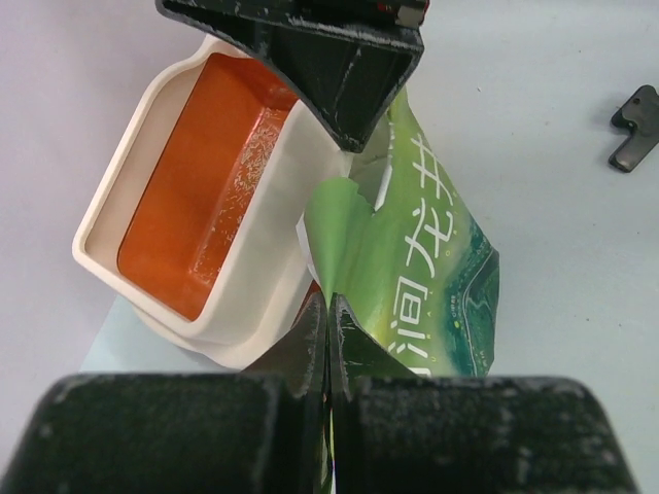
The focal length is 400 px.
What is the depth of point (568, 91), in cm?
40.3
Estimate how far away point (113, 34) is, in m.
0.512
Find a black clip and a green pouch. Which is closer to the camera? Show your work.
Black clip: pixel (636, 115), depth ≈ 35.4 cm
Green pouch: pixel (396, 242), depth ≈ 20.9 cm
Compare the depths: 20.9 < 35.4
Closer: green pouch
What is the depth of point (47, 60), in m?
0.470
